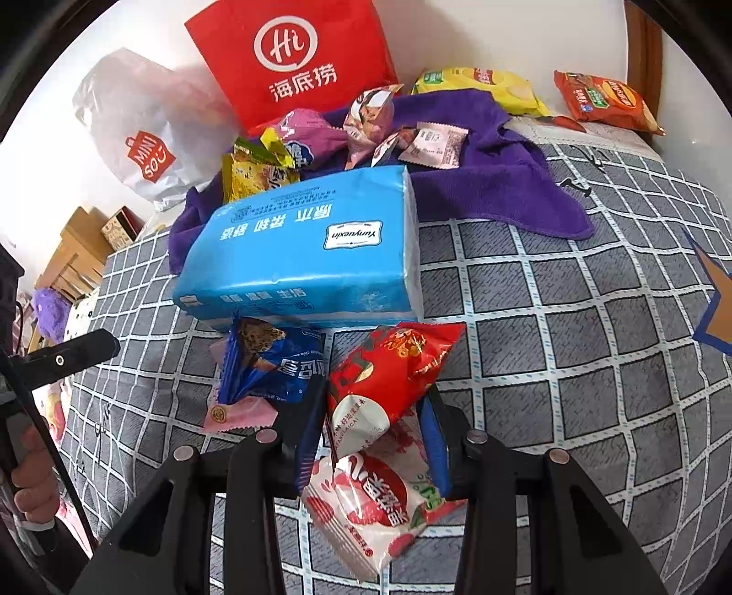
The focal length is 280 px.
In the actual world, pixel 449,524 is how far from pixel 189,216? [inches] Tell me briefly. From pixel 449,524 to pixel 189,216 it is 13.5 in.
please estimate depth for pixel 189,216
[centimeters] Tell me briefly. Pixel 189,216 has a depth from the camera of 24.9 cm.
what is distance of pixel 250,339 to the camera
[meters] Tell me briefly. From the viewpoint of this photo, pixel 250,339 is 0.136 m away.
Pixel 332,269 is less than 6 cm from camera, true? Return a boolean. false
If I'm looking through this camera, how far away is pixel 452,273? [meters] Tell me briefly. Pixel 452,273 has a depth from the camera of 0.172 m.
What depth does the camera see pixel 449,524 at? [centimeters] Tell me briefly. The distance from the camera to pixel 449,524 is 9.6 cm.
